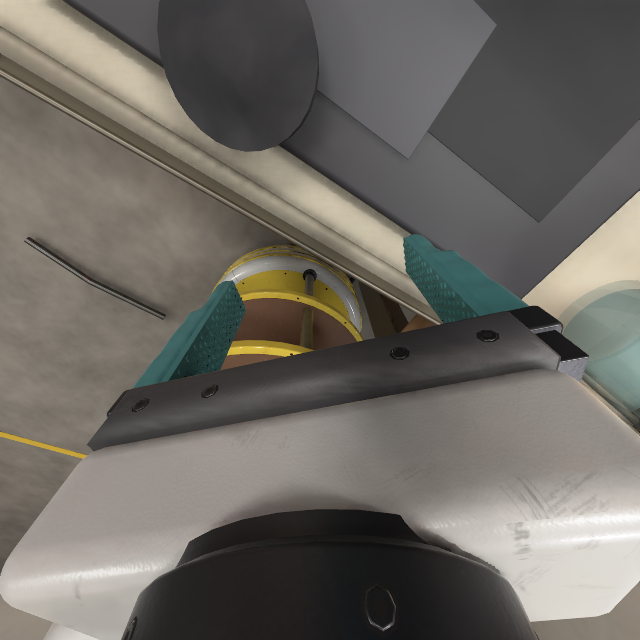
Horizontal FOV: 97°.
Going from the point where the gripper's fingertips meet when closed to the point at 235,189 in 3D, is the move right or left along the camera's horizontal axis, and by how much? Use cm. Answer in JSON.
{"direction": "left", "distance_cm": 6.5}

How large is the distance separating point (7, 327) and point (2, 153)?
78.0 cm

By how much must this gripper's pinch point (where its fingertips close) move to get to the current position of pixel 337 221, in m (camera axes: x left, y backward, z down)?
(-0.016, -0.061, -0.057)

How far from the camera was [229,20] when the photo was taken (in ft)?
0.446

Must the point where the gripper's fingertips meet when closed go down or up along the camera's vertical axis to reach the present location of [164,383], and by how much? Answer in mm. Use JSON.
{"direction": "down", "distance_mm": 48}

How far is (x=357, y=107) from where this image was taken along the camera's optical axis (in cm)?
18.3

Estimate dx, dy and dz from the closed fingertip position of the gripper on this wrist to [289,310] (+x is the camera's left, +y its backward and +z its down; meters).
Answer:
(0.080, -0.555, 0.004)

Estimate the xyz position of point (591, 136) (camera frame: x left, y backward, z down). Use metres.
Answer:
(-0.189, -0.194, -0.127)

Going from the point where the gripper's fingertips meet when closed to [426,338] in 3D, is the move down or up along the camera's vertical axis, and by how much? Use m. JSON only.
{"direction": "down", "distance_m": 0.033}

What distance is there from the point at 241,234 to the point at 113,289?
1.948 ft

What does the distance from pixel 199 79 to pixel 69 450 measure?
2.390 metres

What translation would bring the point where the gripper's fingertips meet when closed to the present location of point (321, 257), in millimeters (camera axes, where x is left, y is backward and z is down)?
(-2, -33, -20)

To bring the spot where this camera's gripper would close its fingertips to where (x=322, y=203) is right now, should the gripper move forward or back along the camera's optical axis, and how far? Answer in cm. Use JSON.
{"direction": "forward", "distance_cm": 5.3}

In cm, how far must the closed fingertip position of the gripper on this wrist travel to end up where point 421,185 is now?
10.9

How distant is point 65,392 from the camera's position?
4.898ft

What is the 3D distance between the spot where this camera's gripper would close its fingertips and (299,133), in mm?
101

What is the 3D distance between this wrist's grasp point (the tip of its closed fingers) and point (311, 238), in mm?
64

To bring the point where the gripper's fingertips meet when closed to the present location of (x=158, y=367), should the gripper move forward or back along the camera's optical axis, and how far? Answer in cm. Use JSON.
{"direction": "back", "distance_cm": 7.2}

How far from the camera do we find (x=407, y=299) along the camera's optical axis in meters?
0.249

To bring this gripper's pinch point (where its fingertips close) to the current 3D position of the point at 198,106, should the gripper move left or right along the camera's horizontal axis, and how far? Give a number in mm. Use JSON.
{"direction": "left", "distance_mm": 70}
